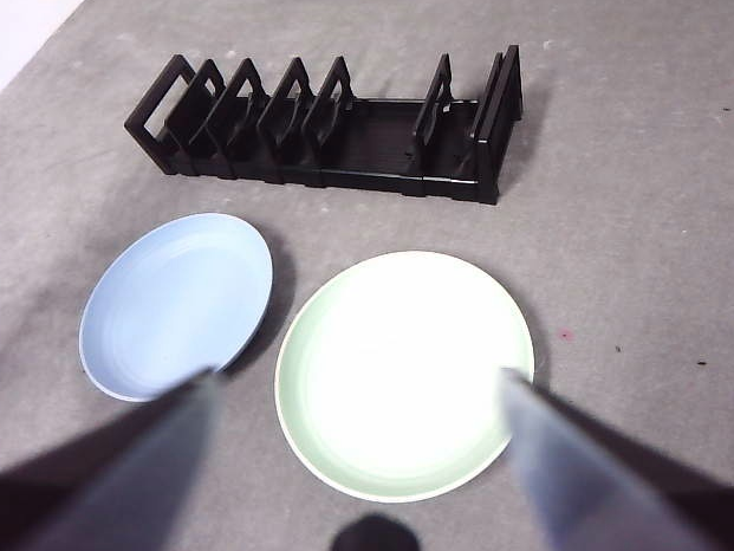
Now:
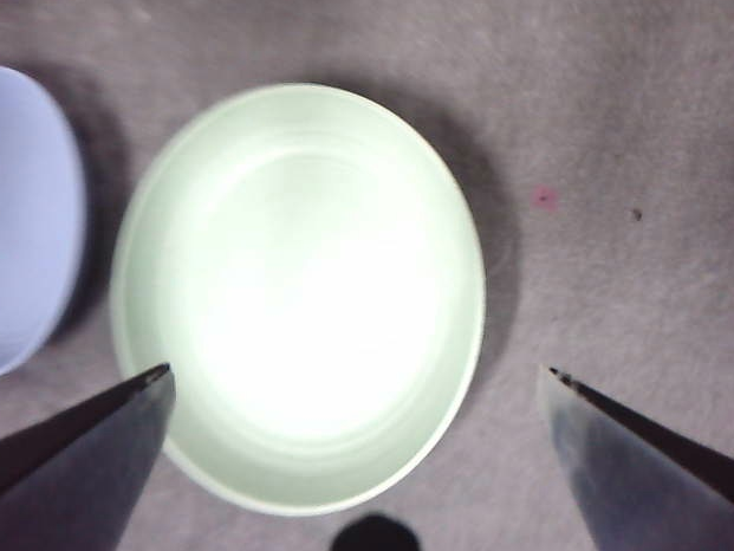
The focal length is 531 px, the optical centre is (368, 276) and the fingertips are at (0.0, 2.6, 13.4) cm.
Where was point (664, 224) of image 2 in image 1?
[633, 355]
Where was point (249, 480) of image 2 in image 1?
[334, 476]
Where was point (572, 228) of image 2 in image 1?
[581, 353]
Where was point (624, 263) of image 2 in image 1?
[611, 374]
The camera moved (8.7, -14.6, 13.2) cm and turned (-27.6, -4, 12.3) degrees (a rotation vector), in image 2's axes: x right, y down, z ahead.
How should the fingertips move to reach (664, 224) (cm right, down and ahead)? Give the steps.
Match in image 1: (633, 355)
Lens distortion: small
With the camera's turn undone = (633, 355) rotated by (27.6, 4, -12.3) degrees = (686, 19)
Parallax in y = 19 - 224 = -205 px
Pixels from centre = 19 - 276 = -257 px
Depth = (focal length * move down - pixels from centre * move ahead) / parallax = (531 * (-14.6) - (-257) * 13.2) / (-205) = (-7752.6 - (-3392.4)) / (-205) = -4360.2 / (-205) = 21.3 cm
Right of the camera = (x - centre x) * depth / focal length = (664 - 368) * 21.3 / 531 = 11.9 cm
Down from the camera = (y - centre y) * depth / focal length = (224 - 276) * 21.3 / 531 = -2.1 cm
From the fingertips = (right, down, depth) - fingertips = (11.9, -2.1, 21.3) - (0.0, 2.6, 13.4) = (11.9, -4.7, 7.9) cm
Would closing now pinch that exact spot? no
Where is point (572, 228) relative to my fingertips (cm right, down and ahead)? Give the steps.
Match in image 1: (581, 353)
Lens distortion: small
With the camera's turn undone = (581, 353) rotated by (27.6, 4, -12.3) degrees = (626, 31)
Parallax in y = 31 - 228 = -197 px
Pixels from centre = 31 - 276 = -245 px
Depth = (focal length * move down - pixels from centre * move ahead) / parallax = (531 * (-14.6) - (-245) * 13.2) / (-197) = (-7752.6 - (-3234)) / (-197) = -4518.6 / (-197) = 22.9 cm
Right of the camera = (x - centre x) * depth / focal length = (572 - 368) * 22.9 / 531 = 8.8 cm
Down from the camera = (y - centre y) * depth / focal length = (228 - 276) * 22.9 / 531 = -2.1 cm
From the fingertips = (right, down, depth) - fingertips = (8.8, -2.1, 22.9) - (0.0, 2.6, 13.4) = (8.8, -4.7, 9.5) cm
Would closing now pinch that exact spot? no
